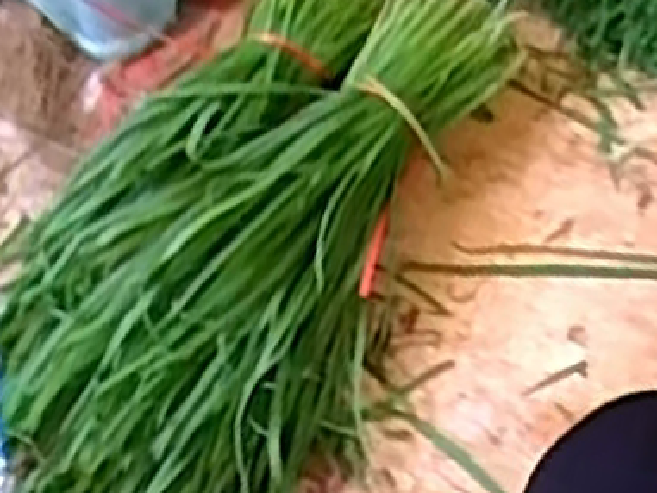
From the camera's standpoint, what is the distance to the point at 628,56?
1.032 m

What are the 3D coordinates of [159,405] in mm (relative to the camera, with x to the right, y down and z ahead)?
(-109, 103, 867)

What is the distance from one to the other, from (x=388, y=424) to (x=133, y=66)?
38.4cm

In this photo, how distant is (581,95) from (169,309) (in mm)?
368

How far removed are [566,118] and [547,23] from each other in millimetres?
89

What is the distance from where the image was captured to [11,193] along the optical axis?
40.69 inches

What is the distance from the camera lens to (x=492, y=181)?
1.010m

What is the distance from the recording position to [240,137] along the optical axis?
3.200ft

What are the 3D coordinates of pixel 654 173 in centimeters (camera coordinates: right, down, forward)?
(24.3, -5.5, 98.7)

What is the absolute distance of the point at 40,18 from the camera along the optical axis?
1100mm

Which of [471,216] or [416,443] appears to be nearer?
[416,443]

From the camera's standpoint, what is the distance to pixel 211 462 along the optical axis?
86.1cm

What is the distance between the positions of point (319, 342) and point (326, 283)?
0.040 m

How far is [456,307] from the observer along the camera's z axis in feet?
3.119

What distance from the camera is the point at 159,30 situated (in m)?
1.096

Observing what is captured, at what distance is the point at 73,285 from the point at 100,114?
21.2 cm

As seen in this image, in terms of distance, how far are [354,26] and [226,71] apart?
0.359 ft

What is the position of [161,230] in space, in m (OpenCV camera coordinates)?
(-0.114, -0.011, 0.919)

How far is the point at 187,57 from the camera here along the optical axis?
107.8 centimetres

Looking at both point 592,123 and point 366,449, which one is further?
point 592,123
